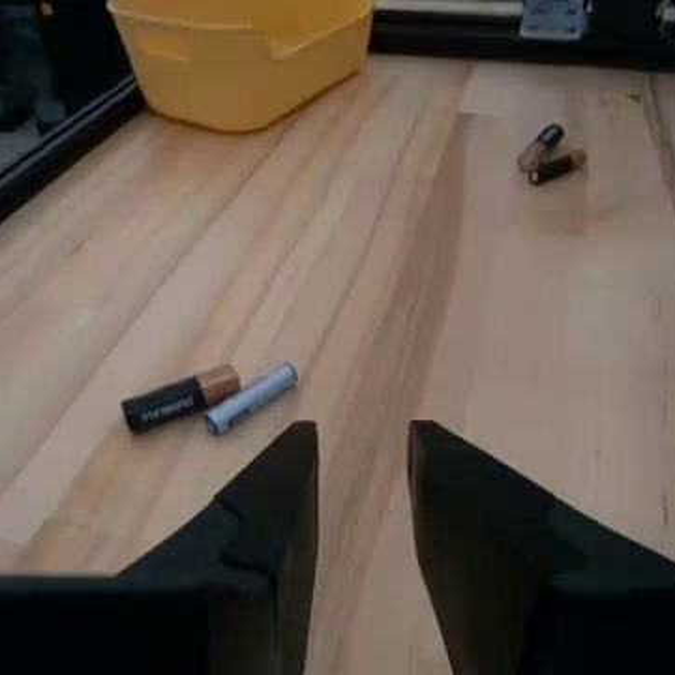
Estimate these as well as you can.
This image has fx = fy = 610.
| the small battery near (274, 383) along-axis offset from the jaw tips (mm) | 136 |
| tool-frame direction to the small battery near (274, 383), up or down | down |
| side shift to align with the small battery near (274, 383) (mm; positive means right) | -22 |
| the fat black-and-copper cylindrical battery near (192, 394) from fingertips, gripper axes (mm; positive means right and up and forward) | -56, -49, 130 |
